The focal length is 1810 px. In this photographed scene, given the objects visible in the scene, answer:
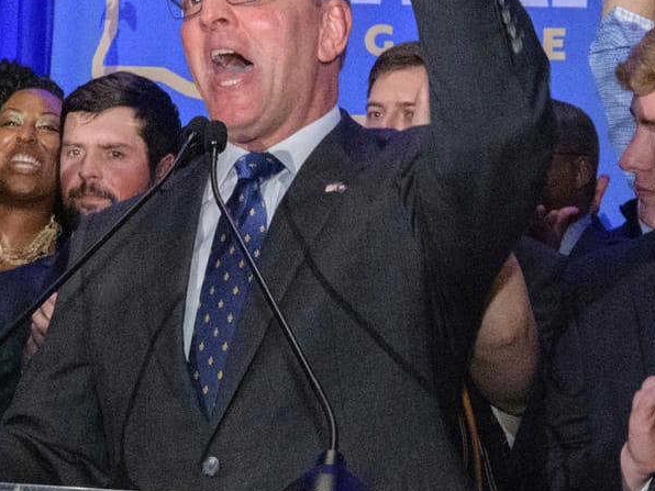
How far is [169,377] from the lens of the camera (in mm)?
2359

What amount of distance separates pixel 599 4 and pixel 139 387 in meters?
4.41

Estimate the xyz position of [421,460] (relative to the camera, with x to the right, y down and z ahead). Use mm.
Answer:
(116, 266, 2233)

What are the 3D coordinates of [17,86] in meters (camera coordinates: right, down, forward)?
(-0.76, -0.39, 4.54)

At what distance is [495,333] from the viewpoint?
2.61 meters

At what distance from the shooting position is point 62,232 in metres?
4.14

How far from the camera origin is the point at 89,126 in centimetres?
409

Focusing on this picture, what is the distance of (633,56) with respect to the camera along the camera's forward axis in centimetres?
275

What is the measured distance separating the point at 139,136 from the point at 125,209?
167 cm

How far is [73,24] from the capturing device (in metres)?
7.18

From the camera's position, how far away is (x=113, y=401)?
2.42 metres

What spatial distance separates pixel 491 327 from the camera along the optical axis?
2.60 meters

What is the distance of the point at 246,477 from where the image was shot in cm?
224

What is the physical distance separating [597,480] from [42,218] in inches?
80.5

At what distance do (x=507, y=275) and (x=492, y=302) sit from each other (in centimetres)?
6

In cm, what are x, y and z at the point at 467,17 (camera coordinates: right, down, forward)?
(16, -26, 203)

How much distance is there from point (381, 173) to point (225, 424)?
1.25ft
